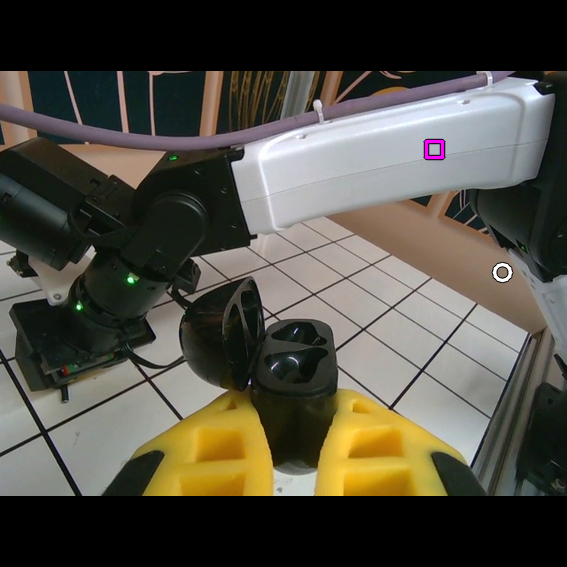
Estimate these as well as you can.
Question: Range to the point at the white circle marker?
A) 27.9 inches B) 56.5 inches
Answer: A) 27.9 inches

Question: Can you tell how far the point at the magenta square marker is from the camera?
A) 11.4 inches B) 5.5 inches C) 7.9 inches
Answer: C) 7.9 inches

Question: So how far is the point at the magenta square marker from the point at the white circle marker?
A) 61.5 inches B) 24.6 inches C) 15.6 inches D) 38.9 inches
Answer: B) 24.6 inches

